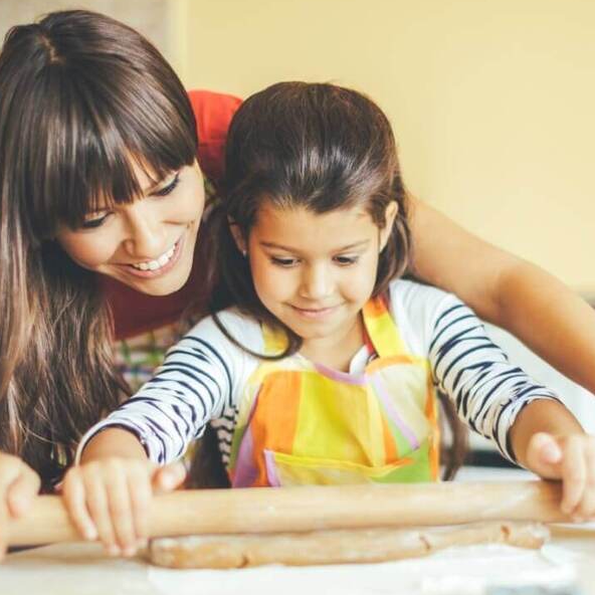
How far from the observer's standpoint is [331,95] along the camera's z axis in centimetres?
129

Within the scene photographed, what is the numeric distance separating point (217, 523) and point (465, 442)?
0.73 metres

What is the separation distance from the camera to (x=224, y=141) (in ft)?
4.68

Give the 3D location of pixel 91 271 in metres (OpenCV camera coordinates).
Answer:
(-0.23, -0.03, 1.33)

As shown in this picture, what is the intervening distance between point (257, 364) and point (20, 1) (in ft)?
7.13

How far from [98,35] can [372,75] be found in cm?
142

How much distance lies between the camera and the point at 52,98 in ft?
3.79

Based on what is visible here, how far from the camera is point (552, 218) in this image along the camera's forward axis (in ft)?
7.75

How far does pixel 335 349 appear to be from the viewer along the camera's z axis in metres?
1.31

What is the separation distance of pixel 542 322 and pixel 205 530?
0.46 m

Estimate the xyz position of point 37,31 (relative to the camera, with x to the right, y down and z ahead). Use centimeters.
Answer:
(-26, -27, 123)

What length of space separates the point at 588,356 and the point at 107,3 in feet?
7.01

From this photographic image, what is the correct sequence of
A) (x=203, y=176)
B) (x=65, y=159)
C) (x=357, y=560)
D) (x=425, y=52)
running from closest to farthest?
(x=357, y=560) < (x=65, y=159) < (x=203, y=176) < (x=425, y=52)

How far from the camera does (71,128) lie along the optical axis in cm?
114

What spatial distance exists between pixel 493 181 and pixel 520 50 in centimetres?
26

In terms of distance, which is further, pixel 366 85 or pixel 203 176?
pixel 366 85

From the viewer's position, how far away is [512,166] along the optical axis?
7.89ft

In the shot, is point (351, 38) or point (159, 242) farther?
point (351, 38)

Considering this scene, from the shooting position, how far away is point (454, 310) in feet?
4.24

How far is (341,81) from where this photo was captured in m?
2.64

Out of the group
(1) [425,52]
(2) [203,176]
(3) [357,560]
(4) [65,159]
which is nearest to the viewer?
(3) [357,560]

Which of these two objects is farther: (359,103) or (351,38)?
(351,38)

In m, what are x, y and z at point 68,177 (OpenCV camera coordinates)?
(-0.22, -0.11, 1.14)
